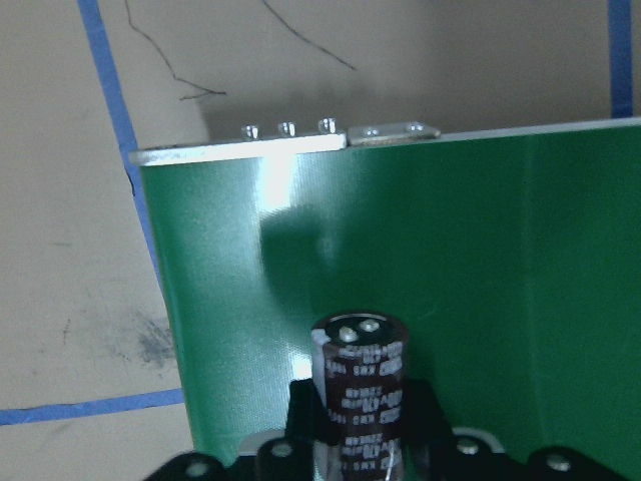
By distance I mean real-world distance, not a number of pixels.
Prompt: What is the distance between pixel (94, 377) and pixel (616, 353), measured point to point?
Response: 27.6 cm.

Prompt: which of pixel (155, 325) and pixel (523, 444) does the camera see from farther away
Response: Pixel (155, 325).

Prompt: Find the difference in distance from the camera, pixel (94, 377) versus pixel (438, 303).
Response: 10.1 cm.

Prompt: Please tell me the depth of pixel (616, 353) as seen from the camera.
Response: 18.0 cm.

